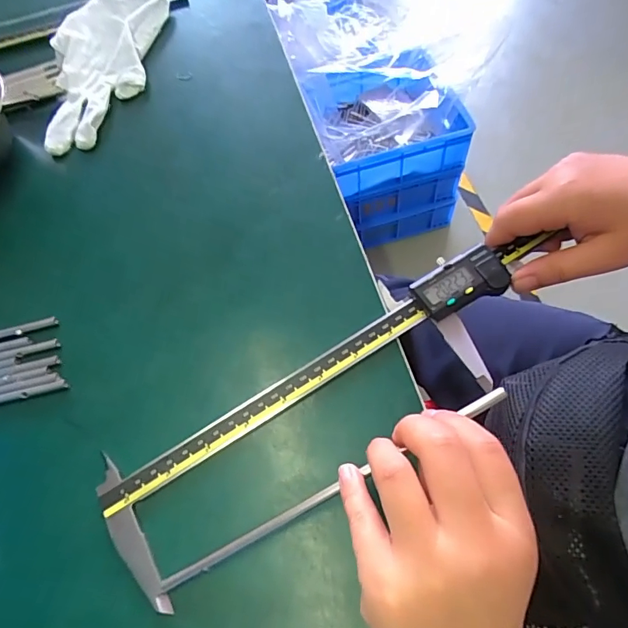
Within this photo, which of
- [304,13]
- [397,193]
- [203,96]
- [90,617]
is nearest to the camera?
[90,617]

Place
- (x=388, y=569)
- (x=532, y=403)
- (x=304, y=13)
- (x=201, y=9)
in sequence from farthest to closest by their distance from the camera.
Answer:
(x=304, y=13) > (x=201, y=9) > (x=532, y=403) > (x=388, y=569)

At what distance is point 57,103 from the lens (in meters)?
0.407

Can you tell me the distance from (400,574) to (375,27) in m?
1.441

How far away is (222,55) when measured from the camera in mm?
406

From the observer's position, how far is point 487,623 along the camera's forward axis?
0.163 metres

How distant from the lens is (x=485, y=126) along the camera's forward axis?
1.224 meters

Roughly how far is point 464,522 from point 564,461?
185 millimetres

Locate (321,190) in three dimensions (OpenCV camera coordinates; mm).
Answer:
(6, -91, 335)

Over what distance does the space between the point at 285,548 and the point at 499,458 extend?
127 mm

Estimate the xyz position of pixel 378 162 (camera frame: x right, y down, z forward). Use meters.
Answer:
(0.128, -0.298, 0.889)

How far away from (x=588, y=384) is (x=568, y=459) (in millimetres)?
61

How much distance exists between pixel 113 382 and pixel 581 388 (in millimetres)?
328

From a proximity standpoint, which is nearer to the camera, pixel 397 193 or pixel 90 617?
pixel 90 617

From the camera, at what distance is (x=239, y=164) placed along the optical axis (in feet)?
1.199

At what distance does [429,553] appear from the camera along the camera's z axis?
168 millimetres

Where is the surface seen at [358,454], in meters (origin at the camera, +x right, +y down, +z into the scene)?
(0.026, 0.081, 0.263)

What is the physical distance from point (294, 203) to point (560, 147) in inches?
51.67

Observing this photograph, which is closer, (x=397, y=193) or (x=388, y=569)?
(x=388, y=569)

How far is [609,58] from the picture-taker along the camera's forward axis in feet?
4.082

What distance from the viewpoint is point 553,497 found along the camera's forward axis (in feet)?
0.989

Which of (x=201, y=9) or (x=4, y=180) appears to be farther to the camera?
(x=201, y=9)

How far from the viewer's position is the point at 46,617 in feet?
0.814
